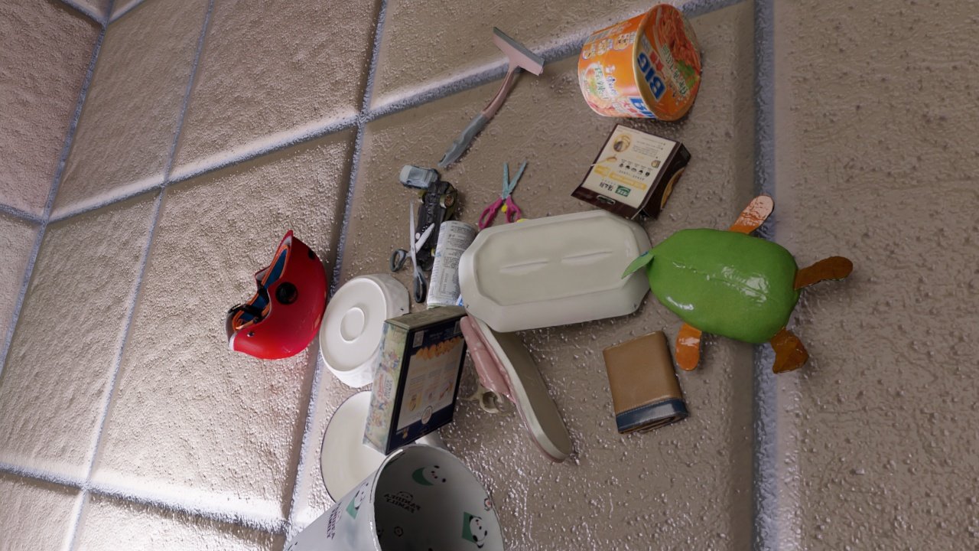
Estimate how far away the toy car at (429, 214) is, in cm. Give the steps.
Edges: (438, 180), (428, 271)
Physical size parallel to the image plane: about 15.6 cm
Size in the image = sqrt((438 - 428)^2 + (271 - 180)^2) = 92 px
Focal length: about 700 px
Depth = focal length * physical size / size in the image = 700 * 15.6 / 92 = 118.7 cm
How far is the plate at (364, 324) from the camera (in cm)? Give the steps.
Edges: (389, 274), (335, 377)
Physical size parallel to the image plane: about 20.3 cm
Size in the image = sqrt((389 - 335)^2 + (377 - 274)^2) = 116 px
Depth = focal length * physical size / size in the image = 700 * 20.3 / 116 = 122.5 cm
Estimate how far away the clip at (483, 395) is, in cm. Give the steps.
Edges: (458, 398), (515, 412)
Physical size parallel to the image plane: about 8.5 cm
Size in the image = sqrt((515 - 458)^2 + (412 - 398)^2) = 59 px
Depth = focal length * physical size / size in the image = 700 * 8.5 / 59 = 100.8 cm
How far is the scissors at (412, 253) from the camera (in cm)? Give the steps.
Edges: (411, 203), (420, 303)
Physical size parallel to the image plane: about 17.0 cm
Size in the image = sqrt((420 - 411)^2 + (303 - 203)^2) = 100 px
Depth = focal length * physical size / size in the image = 700 * 17.0 / 100 = 119.0 cm
